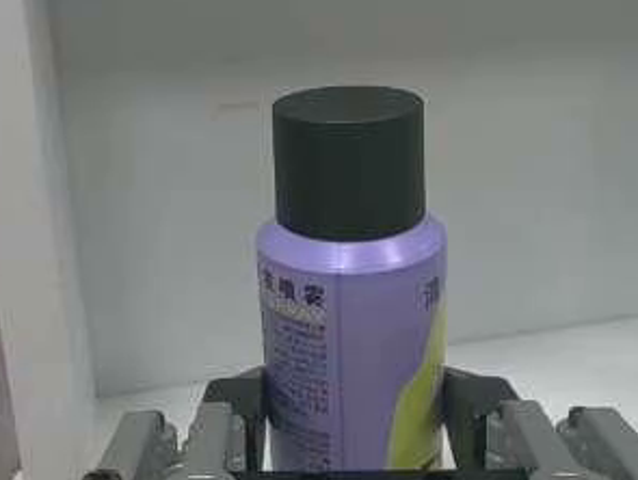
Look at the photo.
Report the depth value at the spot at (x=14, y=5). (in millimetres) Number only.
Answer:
208
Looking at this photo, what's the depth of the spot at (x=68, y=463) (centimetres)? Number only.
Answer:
24.5
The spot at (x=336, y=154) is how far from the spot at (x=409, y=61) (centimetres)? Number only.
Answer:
17.2
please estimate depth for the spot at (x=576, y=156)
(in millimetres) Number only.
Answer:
360
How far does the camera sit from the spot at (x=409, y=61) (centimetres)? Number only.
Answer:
33.2
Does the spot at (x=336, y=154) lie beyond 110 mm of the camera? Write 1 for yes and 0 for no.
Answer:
1
